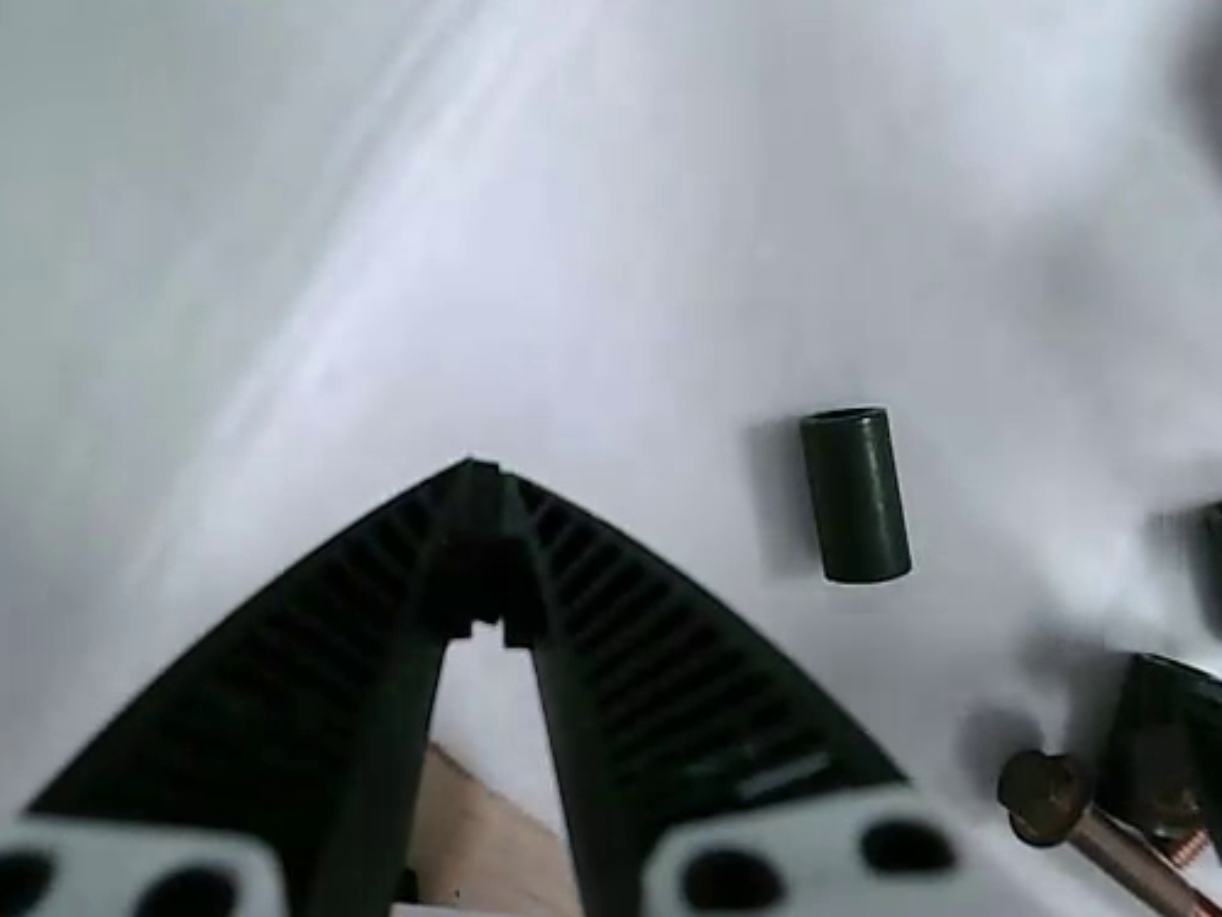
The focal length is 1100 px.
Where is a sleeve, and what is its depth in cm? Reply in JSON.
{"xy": [851, 495], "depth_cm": 22.2}
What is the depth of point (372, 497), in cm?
22.9
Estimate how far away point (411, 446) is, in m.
0.230
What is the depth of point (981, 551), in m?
0.240
